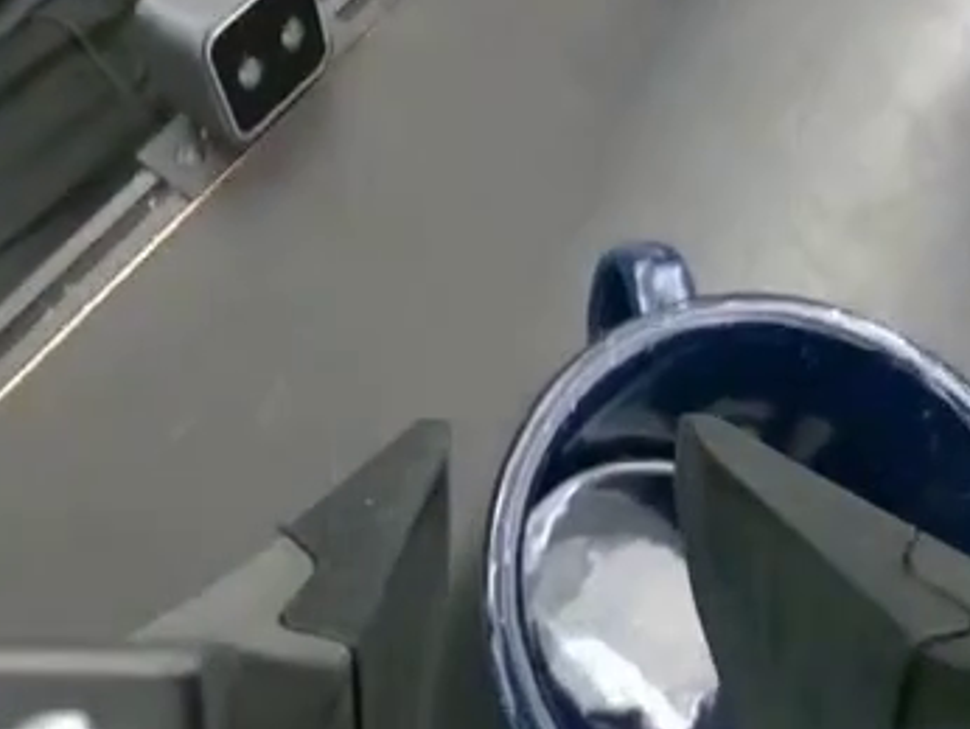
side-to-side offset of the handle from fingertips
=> Right: 2.2 centimeters
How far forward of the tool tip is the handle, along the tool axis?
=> 7.1 centimeters
